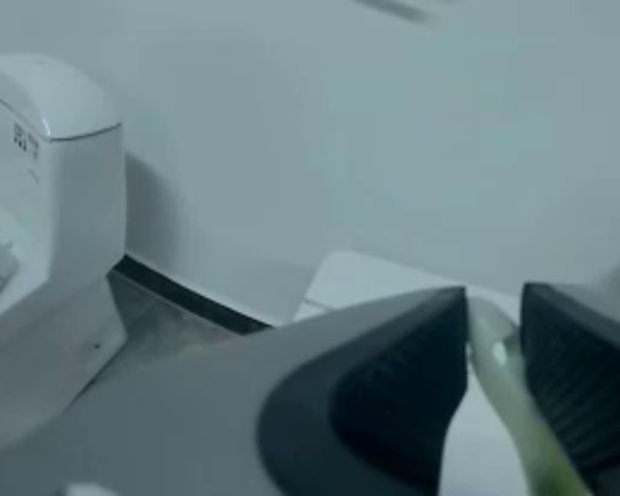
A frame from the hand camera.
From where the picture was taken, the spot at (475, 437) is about 46 cm away.
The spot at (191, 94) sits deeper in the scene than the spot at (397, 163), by 11 cm.
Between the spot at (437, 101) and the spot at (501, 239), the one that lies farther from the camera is the spot at (501, 239).
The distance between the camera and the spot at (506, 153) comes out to 59 cm.
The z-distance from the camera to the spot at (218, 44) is 70 cm.
